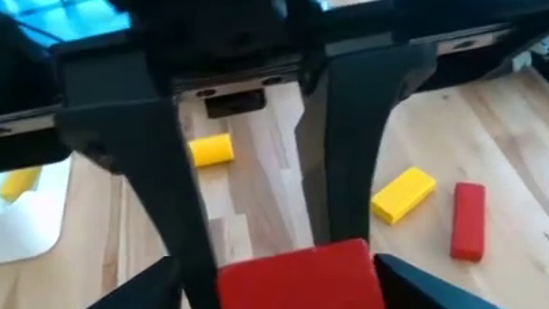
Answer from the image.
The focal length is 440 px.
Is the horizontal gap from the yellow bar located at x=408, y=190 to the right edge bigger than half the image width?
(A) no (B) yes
A
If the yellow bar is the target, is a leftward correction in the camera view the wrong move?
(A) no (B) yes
B
